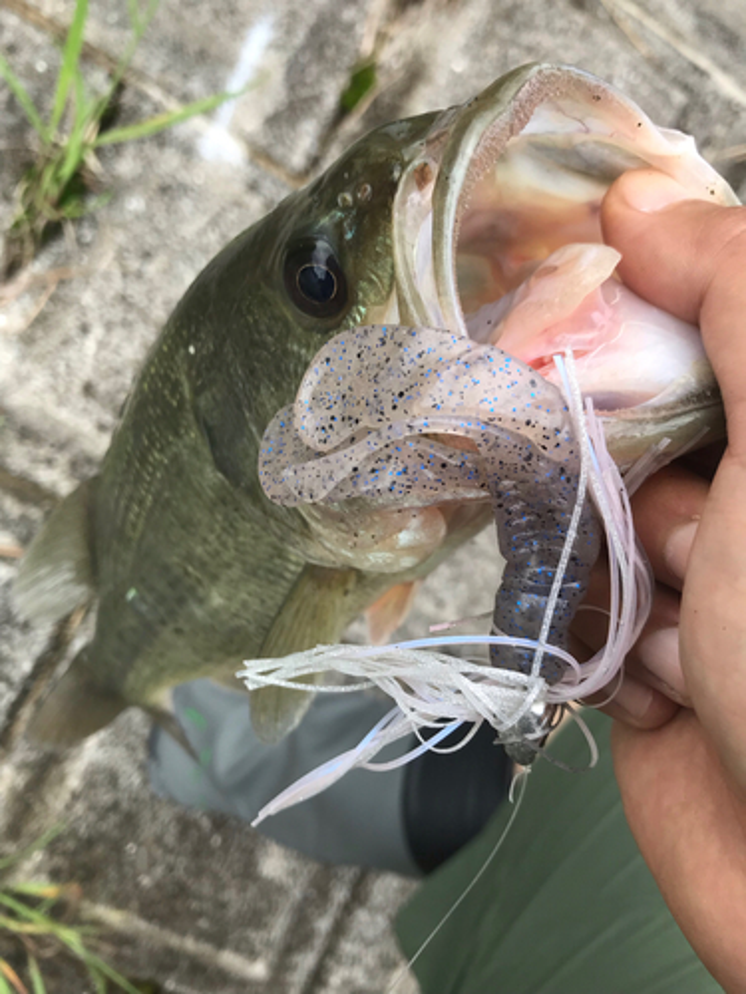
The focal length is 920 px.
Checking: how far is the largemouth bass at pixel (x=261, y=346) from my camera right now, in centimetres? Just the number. 21.6
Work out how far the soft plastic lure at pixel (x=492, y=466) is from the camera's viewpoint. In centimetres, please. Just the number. 16.5
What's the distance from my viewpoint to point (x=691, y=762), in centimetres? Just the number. 20.4
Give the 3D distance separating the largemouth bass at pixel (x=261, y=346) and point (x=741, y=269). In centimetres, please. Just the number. 10.5
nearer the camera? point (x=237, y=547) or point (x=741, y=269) point (x=741, y=269)
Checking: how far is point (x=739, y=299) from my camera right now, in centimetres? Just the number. 16.9
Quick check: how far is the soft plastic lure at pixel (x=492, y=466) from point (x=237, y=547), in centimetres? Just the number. 11.2
